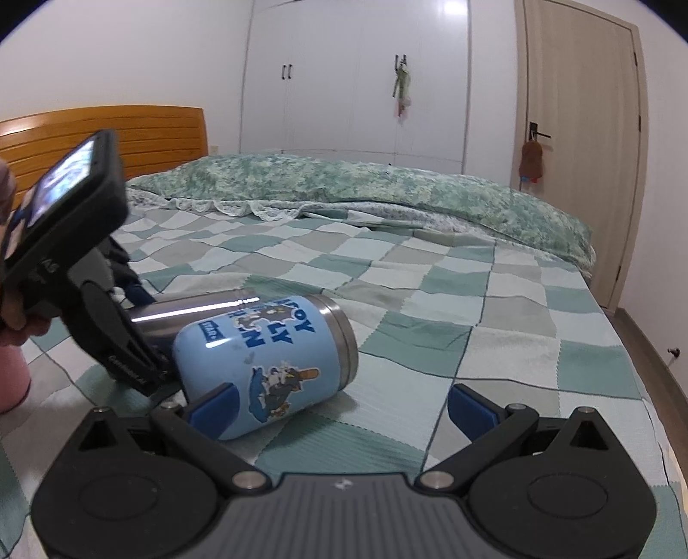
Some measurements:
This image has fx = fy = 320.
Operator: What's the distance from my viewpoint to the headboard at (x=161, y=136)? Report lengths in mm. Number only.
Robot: 1509
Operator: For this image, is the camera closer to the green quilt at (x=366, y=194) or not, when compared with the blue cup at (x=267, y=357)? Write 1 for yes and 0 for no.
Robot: 0
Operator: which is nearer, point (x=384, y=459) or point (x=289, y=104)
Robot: point (x=384, y=459)
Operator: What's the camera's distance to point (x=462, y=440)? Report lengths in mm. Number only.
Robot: 199
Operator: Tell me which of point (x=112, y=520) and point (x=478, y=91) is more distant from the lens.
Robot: point (x=478, y=91)
